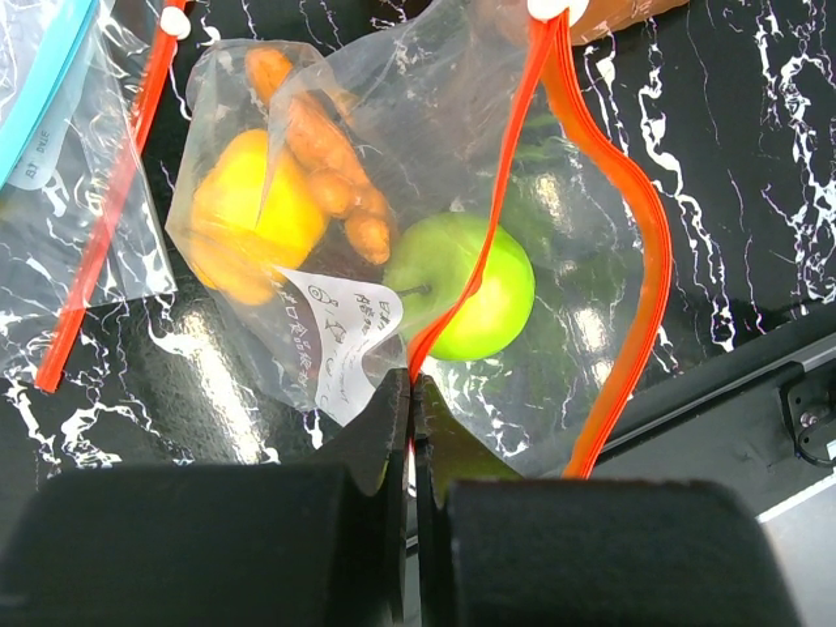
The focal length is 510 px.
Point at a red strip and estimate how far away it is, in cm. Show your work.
Position in the image: (163, 46)
Edges: (45, 391), (169, 35)
Size in the image = sqrt((169 - 45)^2 + (391 - 35)^2) = 377 px
True size: about 23.5 cm
Depth = focal length * true size / size in the image = 510 * 23.5 / 377 = 31.8 cm
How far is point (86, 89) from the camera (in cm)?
29.8
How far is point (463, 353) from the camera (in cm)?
27.6
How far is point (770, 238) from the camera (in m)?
0.436
